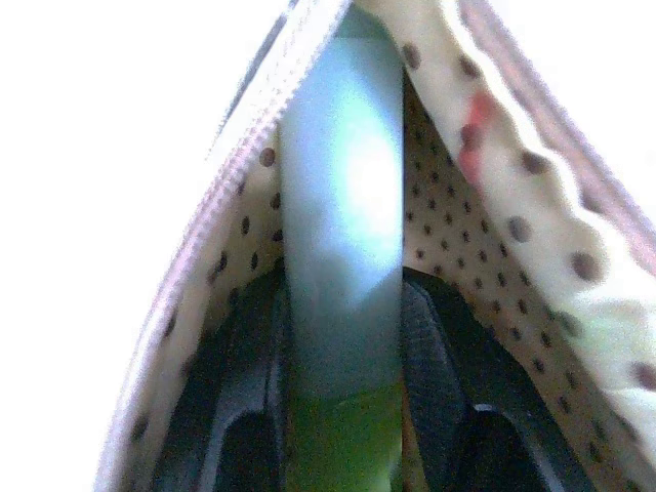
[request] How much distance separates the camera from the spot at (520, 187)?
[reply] 63 mm.
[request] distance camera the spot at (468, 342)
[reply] 66 mm.
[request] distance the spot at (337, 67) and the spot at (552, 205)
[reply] 41 mm.
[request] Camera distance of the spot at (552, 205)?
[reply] 61 mm.
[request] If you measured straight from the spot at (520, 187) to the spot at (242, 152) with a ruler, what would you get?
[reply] 43 mm.
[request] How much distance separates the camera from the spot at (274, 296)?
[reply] 76 mm.
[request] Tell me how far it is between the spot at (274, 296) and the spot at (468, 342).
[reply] 35 mm.
